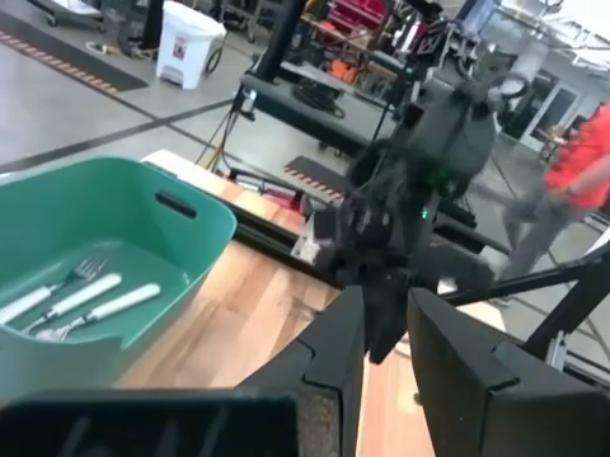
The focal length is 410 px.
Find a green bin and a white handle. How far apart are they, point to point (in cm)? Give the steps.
Green bin: pixel (107, 207), depth ≈ 50.7 cm
White handle: pixel (146, 292), depth ≈ 48.2 cm
Difference in the image plane ≈ 11.9 cm
Depth difference = 50.7 - 48.2 = 2.5 cm
Total distance = √(difference in the image plane² + depth difference²) = √(11.9² + 2.5²) = 12.2 cm
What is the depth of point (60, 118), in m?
2.384
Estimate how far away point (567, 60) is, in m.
4.385
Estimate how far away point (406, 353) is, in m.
0.616
